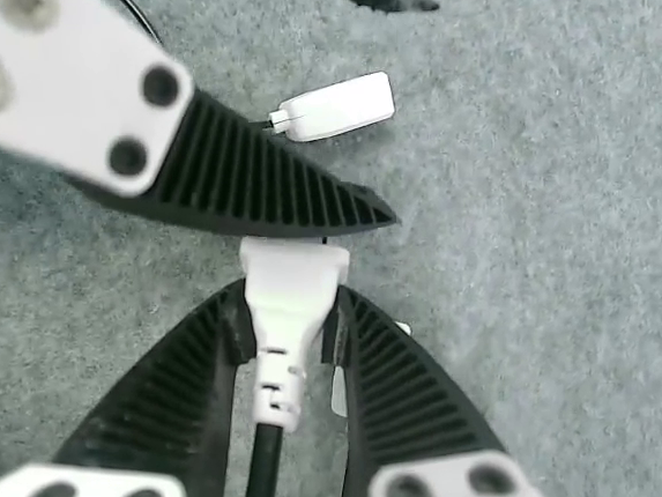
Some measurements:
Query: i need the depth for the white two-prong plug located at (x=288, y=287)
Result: approximately 0.130 m
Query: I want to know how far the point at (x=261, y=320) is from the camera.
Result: approximately 0.127 m
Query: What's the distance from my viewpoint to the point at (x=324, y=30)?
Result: approximately 0.282 m
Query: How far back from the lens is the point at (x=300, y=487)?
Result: approximately 0.257 m
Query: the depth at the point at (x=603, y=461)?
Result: approximately 0.313 m
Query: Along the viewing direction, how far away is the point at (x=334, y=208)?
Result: approximately 0.130 m
